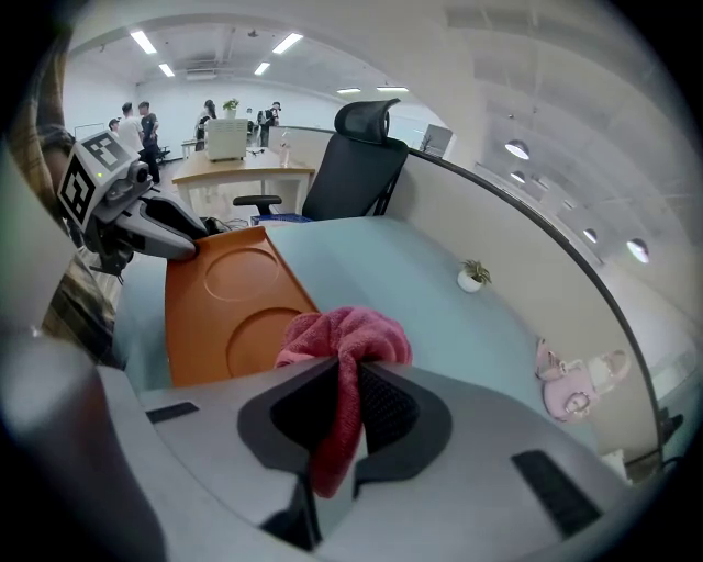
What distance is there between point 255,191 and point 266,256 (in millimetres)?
2810

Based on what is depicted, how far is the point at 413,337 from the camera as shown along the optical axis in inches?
9.86

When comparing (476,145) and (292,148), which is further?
(476,145)

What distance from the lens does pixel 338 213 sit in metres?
0.638

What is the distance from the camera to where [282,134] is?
112.6cm

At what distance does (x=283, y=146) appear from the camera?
0.812 meters

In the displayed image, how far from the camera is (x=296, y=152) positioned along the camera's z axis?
105.9cm

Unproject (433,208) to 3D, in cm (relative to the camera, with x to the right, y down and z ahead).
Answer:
(28.1, -23.5, 51.3)

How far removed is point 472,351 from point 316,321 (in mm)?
303

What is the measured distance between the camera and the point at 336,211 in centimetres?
65.3

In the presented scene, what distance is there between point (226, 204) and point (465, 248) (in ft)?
8.474

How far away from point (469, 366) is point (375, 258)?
287 mm

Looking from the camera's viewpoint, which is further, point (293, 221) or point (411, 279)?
point (293, 221)

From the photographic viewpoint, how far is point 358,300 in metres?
0.278

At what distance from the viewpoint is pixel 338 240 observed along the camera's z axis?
1.277 feet

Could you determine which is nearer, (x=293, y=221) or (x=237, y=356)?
(x=237, y=356)

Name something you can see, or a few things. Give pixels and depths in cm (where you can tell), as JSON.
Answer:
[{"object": "box", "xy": [236, 298], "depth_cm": 14.1}, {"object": "cloth", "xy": [346, 335]}]

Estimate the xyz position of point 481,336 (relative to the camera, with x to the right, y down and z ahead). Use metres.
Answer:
(0.272, 0.127, 0.283)
